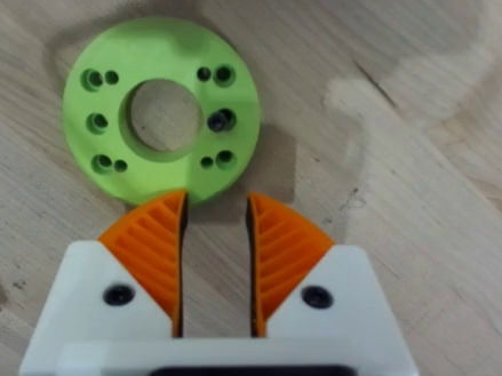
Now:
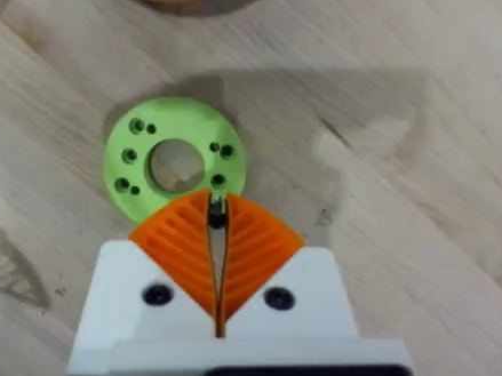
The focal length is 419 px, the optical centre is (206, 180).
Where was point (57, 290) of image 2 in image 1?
[15, 283]
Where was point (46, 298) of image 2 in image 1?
[2, 292]
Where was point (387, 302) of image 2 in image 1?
[424, 300]
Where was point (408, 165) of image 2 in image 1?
[472, 131]
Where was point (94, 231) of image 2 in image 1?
[57, 213]
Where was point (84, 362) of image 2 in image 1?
on the gripper
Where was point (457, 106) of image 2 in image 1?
out of view
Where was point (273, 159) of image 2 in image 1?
[292, 122]
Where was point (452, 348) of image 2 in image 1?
[497, 352]
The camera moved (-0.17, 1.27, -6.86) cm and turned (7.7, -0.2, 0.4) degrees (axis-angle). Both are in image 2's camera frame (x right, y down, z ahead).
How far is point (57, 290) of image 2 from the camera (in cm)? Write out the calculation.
Match in image 1: (15, 283)
Lens distortion: small
Without the rotation = (15, 283) rotated by (-7.7, 0.2, -0.4) degrees = (9, 346)
Disparity in y = 346 - 290 = 56 px
Pixels from centre = 346 - 180 = 166 px
Depth = (focal length * move down - pixels from centre * move ahead) / disparity = (419 * 1.27 - 166 * (-6.86)) / 56 = (532.13 - (-1138.76)) / 56 = 1670.89 / 56 = 29.8 cm
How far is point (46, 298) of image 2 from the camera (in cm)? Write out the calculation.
Match in image 1: (2, 292)
Lens distortion: small
Without the rotation = (2, 292) rotated by (-7.7, 0.2, -0.4) degrees = (-5, 356)
Disparity in y = 356 - 298 = 58 px
Pixels from centre = 356 - 180 = 176 px
Depth = (focal length * move down - pixels from centre * move ahead) / disparity = (419 * 1.27 - 176 * (-6.86)) / 58 = (532.13 - (-1207.36)) / 58 = 1739.49 / 58 = 30.0 cm
